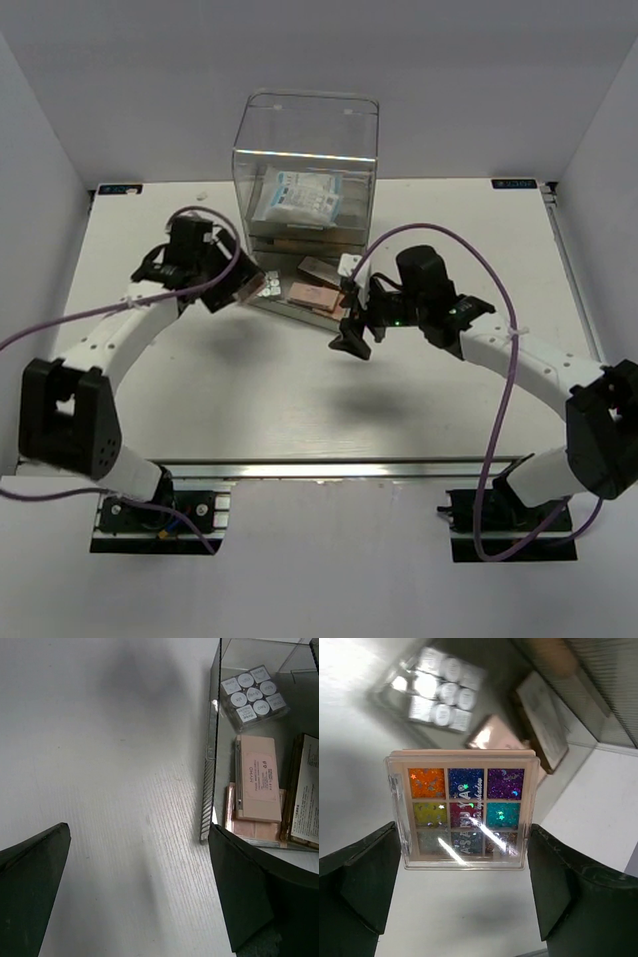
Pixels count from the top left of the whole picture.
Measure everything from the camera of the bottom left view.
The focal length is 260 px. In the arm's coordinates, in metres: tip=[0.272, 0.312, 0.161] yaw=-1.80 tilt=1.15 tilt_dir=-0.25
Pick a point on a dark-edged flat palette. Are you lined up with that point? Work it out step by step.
Dark-edged flat palette: at (310, 791)
Going straight down, the gripper lands at: (137, 850)
Offset right in the image ≈ 0.189 m
Offset up in the image ≈ 0.063 m
Image right, in the arm's axes = (cos(yaw), sin(yaw)) = (cos(-1.80), sin(-1.80)) = (-0.227, -0.974)
Image up, in the arm's axes = (-sin(yaw), cos(yaw)) = (0.974, -0.227)
Move = offset right · image right + offset up · image up = 0.189 · (-0.227, -0.974) + 0.063 · (0.974, -0.227) = (0.018, -0.198) m
Goal = tip + move = (0.272, 0.312) + (0.018, -0.198) = (0.290, 0.114) m
Distance to move = √(0.018² + (-0.198)²) = 0.199 m
Lined up (within 0.02 m)? 0.199 ≥ 0.02, so no
